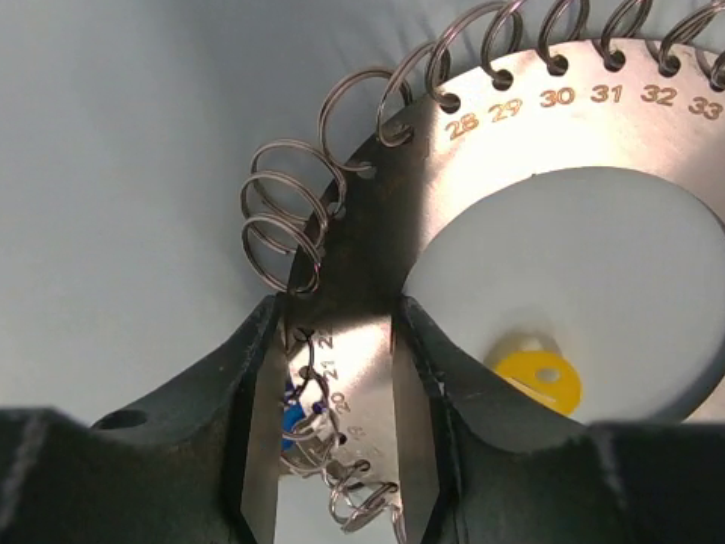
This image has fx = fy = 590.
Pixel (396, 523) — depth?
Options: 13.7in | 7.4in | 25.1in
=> 7.4in
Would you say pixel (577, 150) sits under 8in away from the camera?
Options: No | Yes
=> Yes
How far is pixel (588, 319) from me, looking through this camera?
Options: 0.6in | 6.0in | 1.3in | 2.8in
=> 6.0in
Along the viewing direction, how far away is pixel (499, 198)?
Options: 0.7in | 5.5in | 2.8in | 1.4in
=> 5.5in
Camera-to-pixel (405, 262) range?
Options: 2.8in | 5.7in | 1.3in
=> 5.7in
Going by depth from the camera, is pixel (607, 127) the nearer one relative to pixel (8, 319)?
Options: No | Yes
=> Yes
